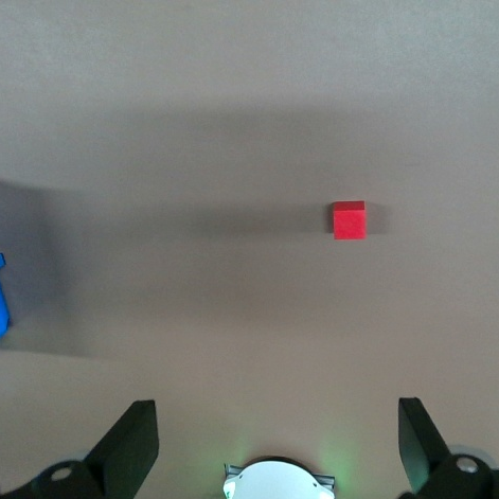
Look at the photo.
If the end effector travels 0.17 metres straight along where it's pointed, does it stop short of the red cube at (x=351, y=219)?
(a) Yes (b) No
(a)
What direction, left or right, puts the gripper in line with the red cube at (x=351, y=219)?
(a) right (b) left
(a)
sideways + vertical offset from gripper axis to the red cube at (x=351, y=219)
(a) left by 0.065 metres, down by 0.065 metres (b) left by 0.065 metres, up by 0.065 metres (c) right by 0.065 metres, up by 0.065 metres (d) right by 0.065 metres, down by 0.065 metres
(c)
